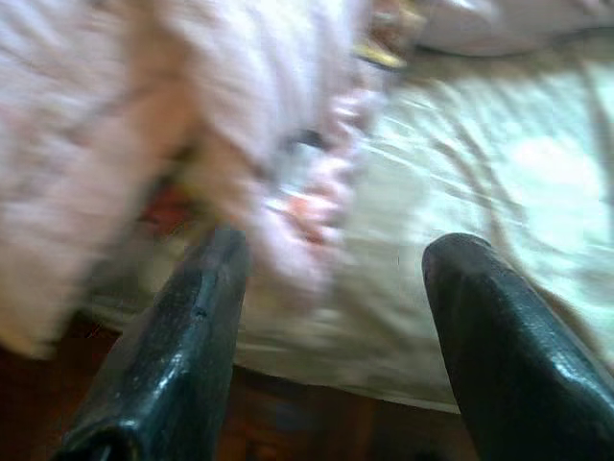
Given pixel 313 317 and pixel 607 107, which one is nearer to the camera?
pixel 313 317

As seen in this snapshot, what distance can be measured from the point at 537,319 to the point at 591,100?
0.450 m

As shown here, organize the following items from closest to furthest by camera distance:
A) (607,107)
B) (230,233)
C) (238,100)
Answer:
(230,233) < (238,100) < (607,107)

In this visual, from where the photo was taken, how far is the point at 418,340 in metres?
0.331

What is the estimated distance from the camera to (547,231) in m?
0.341

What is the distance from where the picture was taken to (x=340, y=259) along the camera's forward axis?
313 millimetres

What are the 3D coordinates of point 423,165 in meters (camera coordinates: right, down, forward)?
(0.102, -0.055, 0.340)

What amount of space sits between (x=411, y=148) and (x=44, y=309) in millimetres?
313

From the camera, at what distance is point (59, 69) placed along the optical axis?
31.1cm

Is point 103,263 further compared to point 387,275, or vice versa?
point 387,275

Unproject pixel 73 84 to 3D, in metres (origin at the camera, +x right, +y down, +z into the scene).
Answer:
(-0.185, -0.114, 0.306)

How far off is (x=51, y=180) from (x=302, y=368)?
260 mm

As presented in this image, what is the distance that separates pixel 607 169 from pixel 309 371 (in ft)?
1.139

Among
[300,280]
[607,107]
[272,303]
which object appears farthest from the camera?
[607,107]

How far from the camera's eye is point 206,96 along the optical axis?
0.239 meters

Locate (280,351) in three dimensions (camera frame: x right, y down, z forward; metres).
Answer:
(-0.024, 0.113, 0.356)

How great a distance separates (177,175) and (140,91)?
7.7cm

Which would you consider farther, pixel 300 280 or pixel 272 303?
pixel 272 303

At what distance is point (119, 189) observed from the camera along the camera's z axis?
26.6cm

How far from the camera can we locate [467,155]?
0.355 meters

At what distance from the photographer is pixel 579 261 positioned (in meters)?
0.335

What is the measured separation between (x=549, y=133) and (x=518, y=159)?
0.051m

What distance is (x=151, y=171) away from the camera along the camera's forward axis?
268 mm
